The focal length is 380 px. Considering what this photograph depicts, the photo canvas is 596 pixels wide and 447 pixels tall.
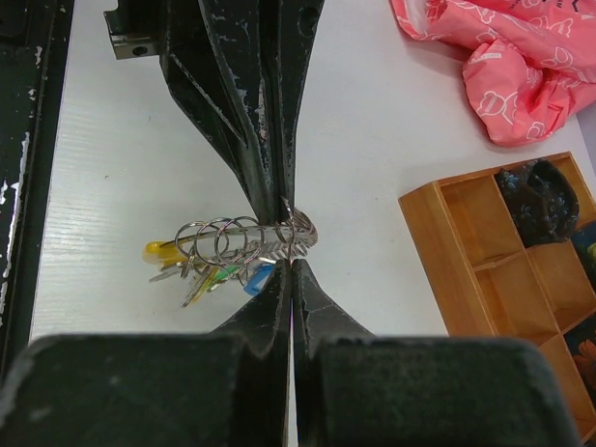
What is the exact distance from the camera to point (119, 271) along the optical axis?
24.7 cm

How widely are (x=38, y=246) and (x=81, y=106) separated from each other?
0.104 metres

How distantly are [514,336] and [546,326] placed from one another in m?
0.033

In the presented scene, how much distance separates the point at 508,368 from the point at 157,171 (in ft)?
0.913

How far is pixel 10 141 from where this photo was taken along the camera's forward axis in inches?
9.35

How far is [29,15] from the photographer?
0.264 metres

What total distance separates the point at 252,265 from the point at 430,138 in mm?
325

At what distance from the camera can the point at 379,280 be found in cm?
33.8

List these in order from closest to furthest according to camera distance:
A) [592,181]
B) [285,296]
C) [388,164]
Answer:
1. [285,296]
2. [388,164]
3. [592,181]

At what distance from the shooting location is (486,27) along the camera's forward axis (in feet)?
1.385

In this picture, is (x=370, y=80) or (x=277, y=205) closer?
(x=277, y=205)

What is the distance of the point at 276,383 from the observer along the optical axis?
50mm

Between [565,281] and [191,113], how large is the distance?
0.442 metres

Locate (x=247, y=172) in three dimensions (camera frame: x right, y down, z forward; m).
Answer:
(-0.021, -0.021, 0.154)

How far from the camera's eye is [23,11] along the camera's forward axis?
260 mm

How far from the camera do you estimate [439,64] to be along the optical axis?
1.553 ft

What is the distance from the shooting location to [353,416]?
0.098 ft

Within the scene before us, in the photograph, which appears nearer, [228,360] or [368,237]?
[228,360]

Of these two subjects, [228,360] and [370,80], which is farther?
[370,80]

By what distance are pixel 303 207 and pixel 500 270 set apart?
0.224m

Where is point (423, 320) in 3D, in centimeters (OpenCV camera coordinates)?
(11.6, 8.9, 34.8)

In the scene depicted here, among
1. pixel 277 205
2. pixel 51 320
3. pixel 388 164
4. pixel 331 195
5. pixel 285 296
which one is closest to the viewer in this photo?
pixel 285 296

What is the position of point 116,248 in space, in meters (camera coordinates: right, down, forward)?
(-0.121, 0.017, 0.250)
